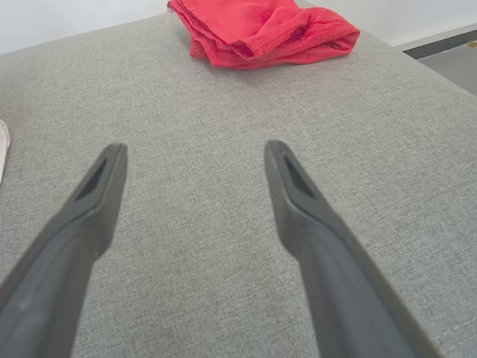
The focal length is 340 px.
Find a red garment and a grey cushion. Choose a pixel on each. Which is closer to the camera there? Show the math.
Red garment: at (297, 38), depth: about 31.8 cm
Grey cushion: at (473, 213), depth: about 21.0 cm
Depths: 21.0 < 31.8
Closer to the camera: grey cushion
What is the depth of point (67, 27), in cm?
62.8
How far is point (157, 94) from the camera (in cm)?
31.9
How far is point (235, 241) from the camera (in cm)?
20.8
